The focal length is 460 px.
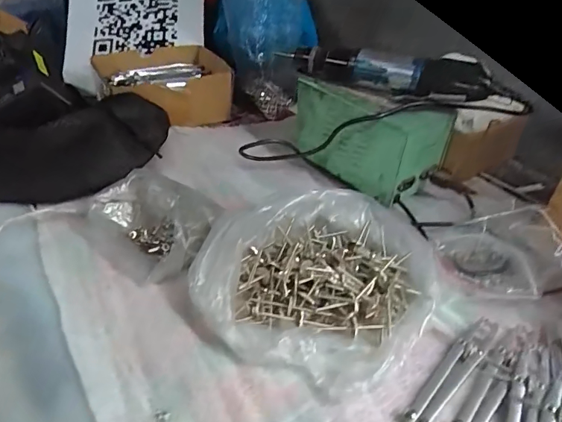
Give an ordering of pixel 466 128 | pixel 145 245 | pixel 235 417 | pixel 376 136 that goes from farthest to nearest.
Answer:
pixel 466 128 > pixel 376 136 > pixel 145 245 > pixel 235 417

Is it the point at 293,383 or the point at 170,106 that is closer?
the point at 293,383

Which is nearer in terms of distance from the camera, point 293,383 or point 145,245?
point 293,383

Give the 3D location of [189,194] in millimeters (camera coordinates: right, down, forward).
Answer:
(-88, -16, 442)

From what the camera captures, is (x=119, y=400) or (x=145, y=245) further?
(x=145, y=245)

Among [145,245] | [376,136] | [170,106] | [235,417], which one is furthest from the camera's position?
[170,106]

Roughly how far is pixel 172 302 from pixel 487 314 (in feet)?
0.85

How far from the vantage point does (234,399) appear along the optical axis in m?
0.30

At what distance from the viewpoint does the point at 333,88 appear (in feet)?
1.72

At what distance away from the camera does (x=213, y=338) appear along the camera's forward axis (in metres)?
0.33

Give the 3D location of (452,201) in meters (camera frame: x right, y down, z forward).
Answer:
(0.186, -0.010, 0.496)

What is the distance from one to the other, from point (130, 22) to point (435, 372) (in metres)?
0.65

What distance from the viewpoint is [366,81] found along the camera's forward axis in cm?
49.9

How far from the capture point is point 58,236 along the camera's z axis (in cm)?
41.3

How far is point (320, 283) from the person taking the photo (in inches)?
14.52

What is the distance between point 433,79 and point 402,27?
0.14 meters

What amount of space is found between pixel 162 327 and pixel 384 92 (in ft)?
1.08

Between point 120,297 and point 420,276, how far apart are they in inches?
9.64

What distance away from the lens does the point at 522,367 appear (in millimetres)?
331

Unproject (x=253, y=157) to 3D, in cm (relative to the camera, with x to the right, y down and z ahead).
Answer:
(-3.3, -6.2, 53.2)

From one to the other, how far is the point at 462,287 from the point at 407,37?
1.142ft

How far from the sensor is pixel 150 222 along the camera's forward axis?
17.31 inches

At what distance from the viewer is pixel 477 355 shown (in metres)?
0.34
